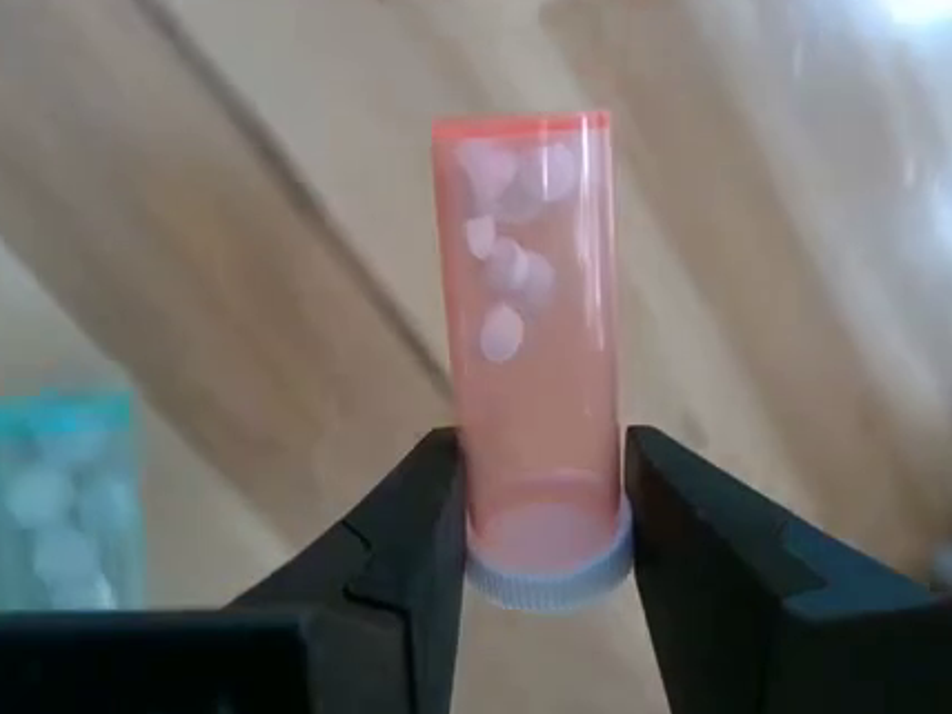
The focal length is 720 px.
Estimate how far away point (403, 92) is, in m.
0.131
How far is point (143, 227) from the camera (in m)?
0.118
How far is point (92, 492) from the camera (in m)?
0.119
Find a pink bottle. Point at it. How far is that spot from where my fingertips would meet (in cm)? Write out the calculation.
Where the fingertips would meet: at (552, 459), depth ≈ 10.9 cm
Pink bottle: at (519, 165), depth ≈ 9.5 cm
Ahead = object depth − fingertip depth = 9.5 − 10.9 = -1.4 cm
Right of the fingertips ≈ -0.6 cm
Down from the fingertips ≈ -4.1 cm
Distance = √(ahead² + right² + down²) = √((-1.4)² + (-0.6)² + (-4.1)²) = 4.4 cm
